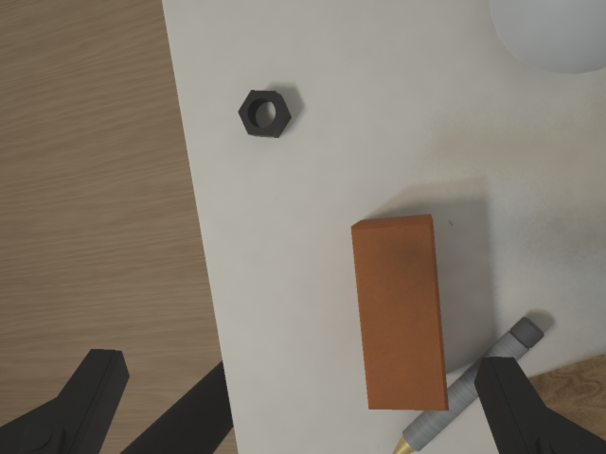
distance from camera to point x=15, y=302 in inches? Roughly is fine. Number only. 48
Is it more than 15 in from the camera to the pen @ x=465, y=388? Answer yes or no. no
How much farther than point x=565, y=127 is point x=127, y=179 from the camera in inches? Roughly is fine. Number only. 36
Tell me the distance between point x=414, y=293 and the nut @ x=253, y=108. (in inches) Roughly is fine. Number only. 4
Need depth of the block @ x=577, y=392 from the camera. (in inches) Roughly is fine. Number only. 6
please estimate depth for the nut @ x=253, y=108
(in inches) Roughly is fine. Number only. 8
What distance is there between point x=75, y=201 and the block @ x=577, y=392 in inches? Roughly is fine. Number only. 47
